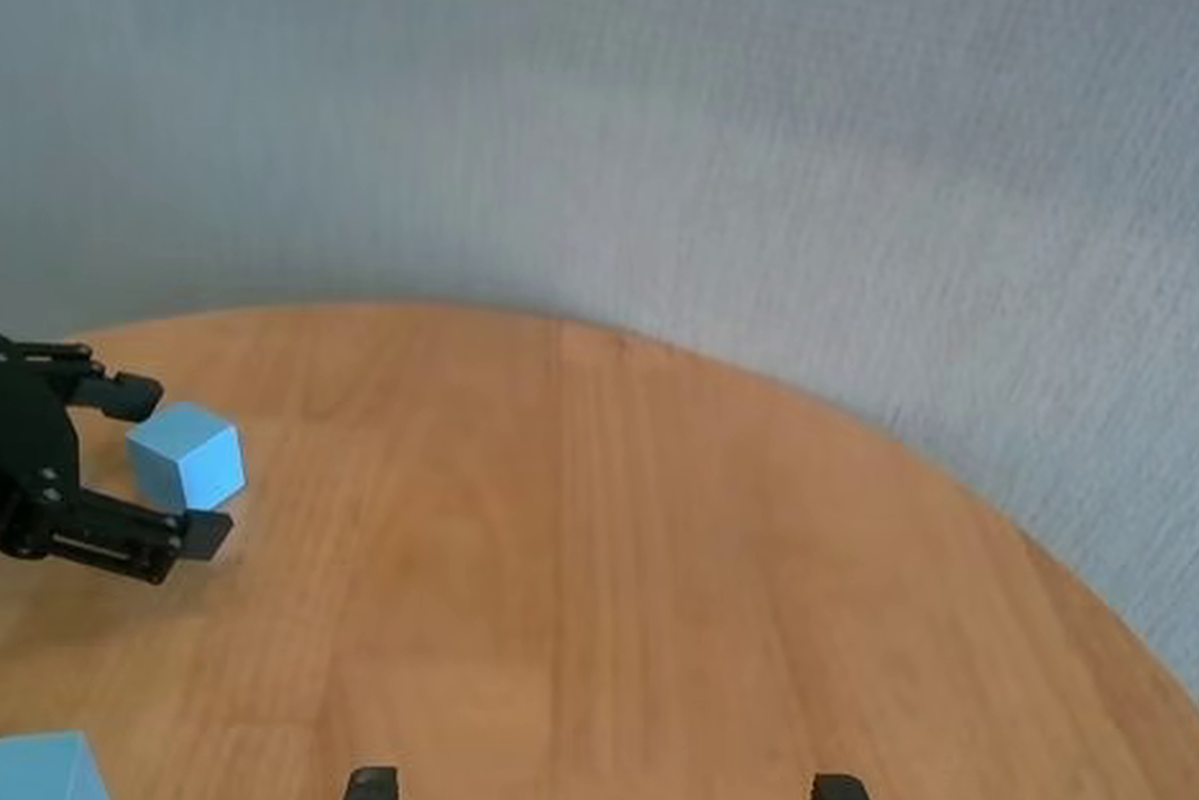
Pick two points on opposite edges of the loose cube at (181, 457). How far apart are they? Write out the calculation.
Real span ≈ 4.1 cm
Edges: (132, 464), (241, 450)
Span in the image = √((241 − 132)² + (464 − 450)²) = 110 px
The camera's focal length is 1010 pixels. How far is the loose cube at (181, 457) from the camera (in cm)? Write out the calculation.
Depth = focal length × real span ÷ span in the image = 1010 × 4.1 ÷ 110 = 37.6 cm
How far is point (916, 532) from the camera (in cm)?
41.5
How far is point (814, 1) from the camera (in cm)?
39.8
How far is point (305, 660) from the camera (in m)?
0.344
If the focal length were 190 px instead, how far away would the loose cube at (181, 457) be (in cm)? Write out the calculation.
Depth = focal length × real span ÷ span in the image = 190 × 4.1 ÷ 110 = 7.1 cm
